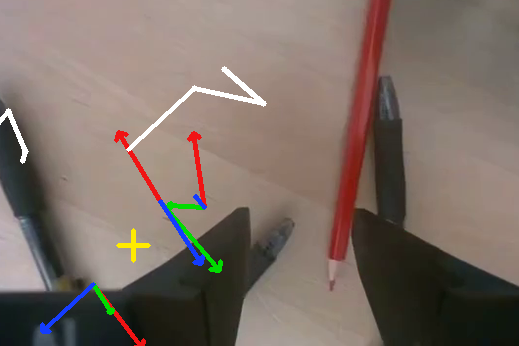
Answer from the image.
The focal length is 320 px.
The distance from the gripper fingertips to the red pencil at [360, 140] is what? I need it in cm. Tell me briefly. Straight-line range from the fingertips to the red pencil at [360, 140]: 4.3 cm.
